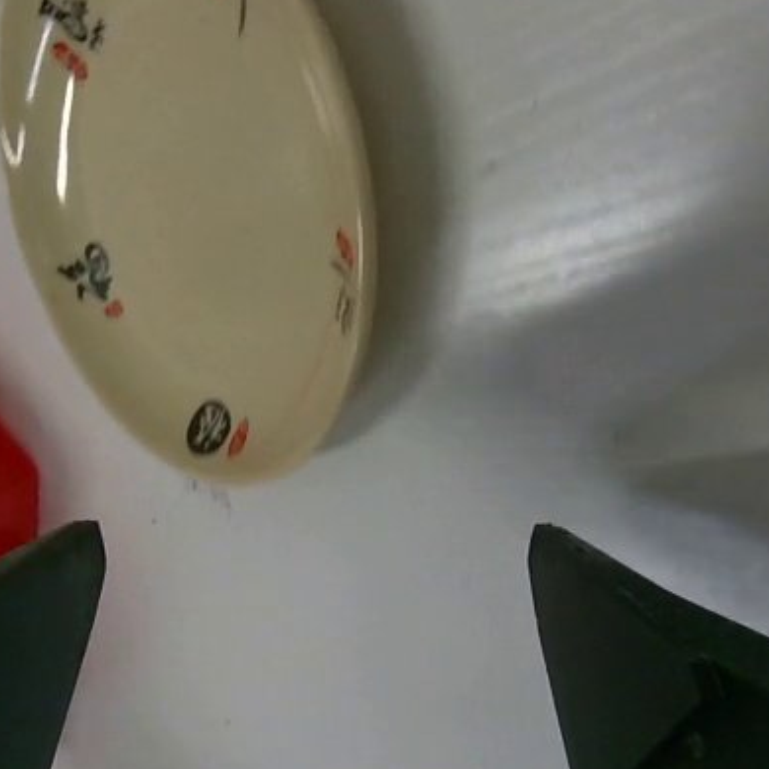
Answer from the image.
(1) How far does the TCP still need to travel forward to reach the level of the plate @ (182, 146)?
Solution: Approx. 10.7 cm.
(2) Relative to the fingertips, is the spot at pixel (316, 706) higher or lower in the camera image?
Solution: Lower.
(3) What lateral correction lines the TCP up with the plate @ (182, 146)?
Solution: Left 3.7 cm.
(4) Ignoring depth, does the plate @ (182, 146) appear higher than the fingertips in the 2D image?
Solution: Yes.
